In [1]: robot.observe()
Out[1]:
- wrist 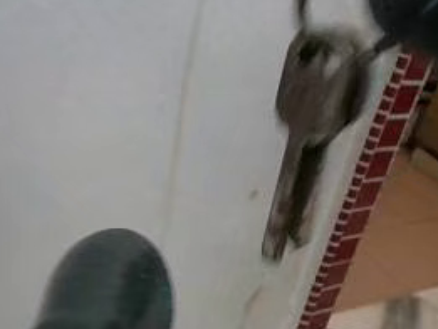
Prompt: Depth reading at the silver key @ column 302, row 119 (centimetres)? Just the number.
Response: 13.7

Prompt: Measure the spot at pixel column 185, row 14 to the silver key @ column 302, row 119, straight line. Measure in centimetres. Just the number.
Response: 59.3

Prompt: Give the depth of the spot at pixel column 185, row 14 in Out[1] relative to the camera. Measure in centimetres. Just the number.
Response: 71.0

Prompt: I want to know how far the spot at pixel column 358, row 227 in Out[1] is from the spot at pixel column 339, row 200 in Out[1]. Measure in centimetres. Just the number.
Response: 6.3

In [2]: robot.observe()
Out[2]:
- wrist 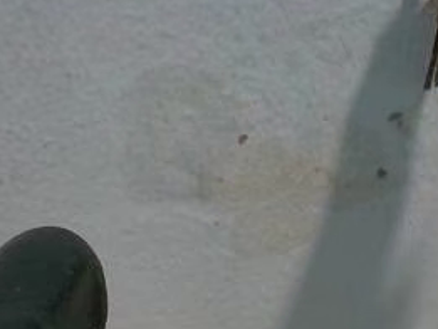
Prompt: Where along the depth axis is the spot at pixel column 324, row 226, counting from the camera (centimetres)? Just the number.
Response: 30.5

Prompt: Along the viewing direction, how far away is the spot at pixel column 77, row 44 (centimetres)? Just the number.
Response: 25.7

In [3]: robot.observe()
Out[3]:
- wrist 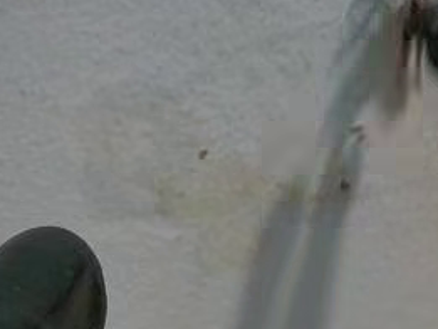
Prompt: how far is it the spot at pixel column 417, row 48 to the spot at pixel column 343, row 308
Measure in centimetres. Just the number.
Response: 12.7

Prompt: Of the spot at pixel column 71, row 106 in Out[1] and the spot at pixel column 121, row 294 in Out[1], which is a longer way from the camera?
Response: spot at pixel column 71, row 106 in Out[1]

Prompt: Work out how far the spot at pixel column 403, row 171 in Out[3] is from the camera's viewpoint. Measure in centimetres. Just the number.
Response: 30.6

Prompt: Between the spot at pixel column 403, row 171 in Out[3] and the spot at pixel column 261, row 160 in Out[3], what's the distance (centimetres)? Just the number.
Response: 6.9

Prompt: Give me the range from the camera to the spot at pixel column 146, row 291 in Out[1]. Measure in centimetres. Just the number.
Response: 9.0

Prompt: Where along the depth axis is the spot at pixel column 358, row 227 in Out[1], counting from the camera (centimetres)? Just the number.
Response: 100.7

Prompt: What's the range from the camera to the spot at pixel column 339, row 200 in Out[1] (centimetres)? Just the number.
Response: 97.6

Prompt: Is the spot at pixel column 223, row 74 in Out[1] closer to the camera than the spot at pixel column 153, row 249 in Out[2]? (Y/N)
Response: N

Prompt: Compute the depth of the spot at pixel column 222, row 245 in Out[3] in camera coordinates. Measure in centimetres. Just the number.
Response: 29.7

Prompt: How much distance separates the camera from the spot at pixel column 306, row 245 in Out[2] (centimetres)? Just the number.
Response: 30.6

